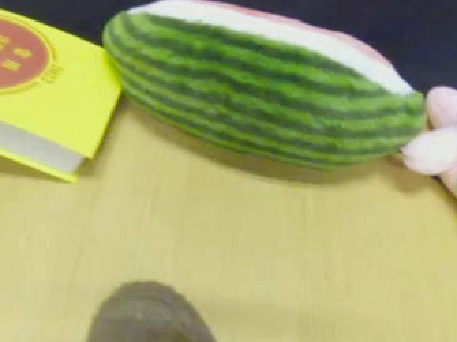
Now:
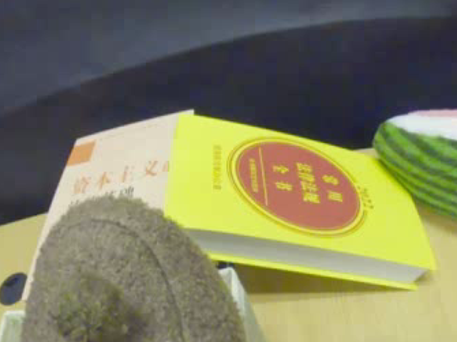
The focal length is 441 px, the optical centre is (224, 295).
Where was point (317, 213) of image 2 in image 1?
out of view
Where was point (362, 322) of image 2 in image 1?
out of view
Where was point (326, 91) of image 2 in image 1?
out of view
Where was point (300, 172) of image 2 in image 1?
out of view
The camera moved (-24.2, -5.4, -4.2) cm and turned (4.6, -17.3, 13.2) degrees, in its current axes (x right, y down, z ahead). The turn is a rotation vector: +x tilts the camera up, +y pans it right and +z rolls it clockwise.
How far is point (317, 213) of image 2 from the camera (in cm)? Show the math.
Match in image 1: out of view, so can't triangulate
Depth by eye ~ 38.7 cm
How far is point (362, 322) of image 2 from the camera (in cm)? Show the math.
Match in image 1: out of view, so can't triangulate
Depth by eye ~ 42.2 cm
